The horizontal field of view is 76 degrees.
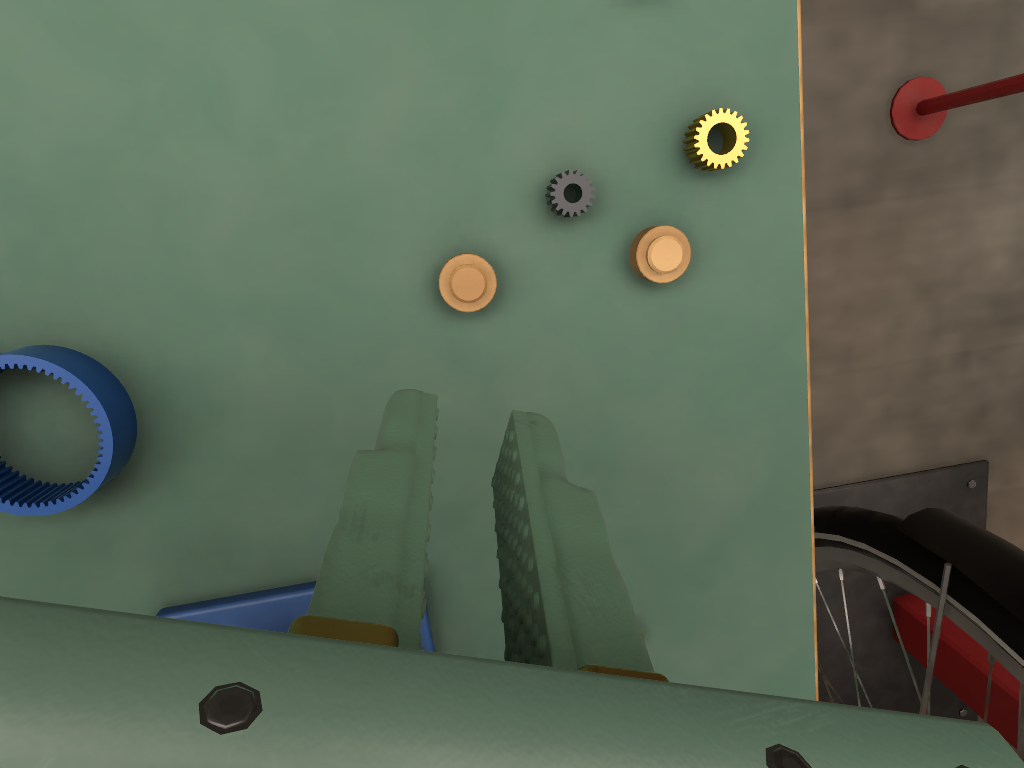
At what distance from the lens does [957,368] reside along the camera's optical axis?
1209mm

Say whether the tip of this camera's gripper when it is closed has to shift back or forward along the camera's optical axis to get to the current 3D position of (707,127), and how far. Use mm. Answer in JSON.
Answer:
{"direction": "forward", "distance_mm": 69}

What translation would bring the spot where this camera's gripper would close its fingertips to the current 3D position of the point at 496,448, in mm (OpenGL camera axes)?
(5, -12, -99)

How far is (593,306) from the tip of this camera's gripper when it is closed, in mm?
107

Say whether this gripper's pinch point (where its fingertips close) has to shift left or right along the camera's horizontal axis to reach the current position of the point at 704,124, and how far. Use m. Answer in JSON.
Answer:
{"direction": "right", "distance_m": 0.076}

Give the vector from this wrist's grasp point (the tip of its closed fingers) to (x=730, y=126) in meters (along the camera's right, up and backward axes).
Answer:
(0.085, 0.100, -0.071)

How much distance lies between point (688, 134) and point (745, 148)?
2.0 centimetres

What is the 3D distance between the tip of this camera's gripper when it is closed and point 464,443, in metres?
0.098

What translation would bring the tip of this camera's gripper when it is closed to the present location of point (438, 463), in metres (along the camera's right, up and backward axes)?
(-0.017, -0.018, -0.098)

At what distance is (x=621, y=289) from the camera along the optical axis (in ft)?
0.793

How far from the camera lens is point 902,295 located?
1.164 meters

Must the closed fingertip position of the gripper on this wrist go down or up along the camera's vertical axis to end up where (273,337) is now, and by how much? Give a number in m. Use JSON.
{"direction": "up", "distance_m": 0.029}

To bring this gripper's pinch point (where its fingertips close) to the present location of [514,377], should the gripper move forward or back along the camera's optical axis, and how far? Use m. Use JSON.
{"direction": "forward", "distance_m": 0.093}

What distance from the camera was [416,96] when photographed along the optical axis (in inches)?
8.63

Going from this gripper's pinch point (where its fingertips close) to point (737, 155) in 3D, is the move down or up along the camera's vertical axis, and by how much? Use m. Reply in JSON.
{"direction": "up", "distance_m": 0.091}

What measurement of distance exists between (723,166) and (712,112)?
1.8cm

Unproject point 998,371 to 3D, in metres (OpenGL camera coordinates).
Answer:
(0.906, 0.023, -1.219)

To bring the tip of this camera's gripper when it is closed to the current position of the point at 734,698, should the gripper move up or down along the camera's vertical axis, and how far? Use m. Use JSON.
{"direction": "down", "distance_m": 0.020}

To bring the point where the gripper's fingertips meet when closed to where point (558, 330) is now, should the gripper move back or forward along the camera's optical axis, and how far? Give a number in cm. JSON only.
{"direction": "forward", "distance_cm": 9.1}

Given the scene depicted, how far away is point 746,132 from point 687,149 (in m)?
0.020
